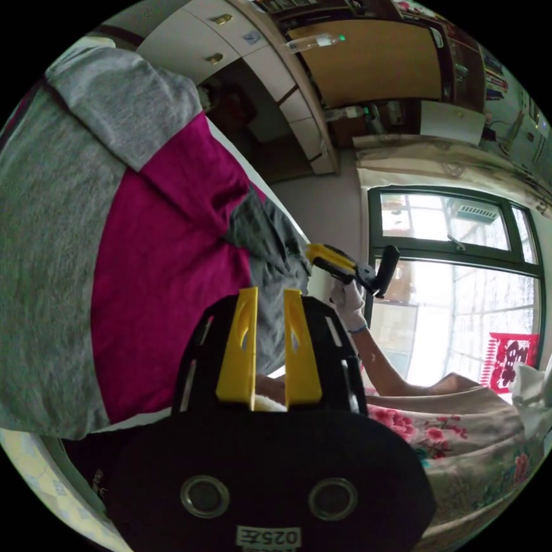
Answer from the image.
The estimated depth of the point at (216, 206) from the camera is 9.4 in.
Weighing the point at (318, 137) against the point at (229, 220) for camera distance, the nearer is the point at (229, 220).
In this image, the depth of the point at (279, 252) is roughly 15.9 in.
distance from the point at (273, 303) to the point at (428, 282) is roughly 50.2 in
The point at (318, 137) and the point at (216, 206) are 37.6 in apart.
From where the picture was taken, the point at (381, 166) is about 29.3 in away.
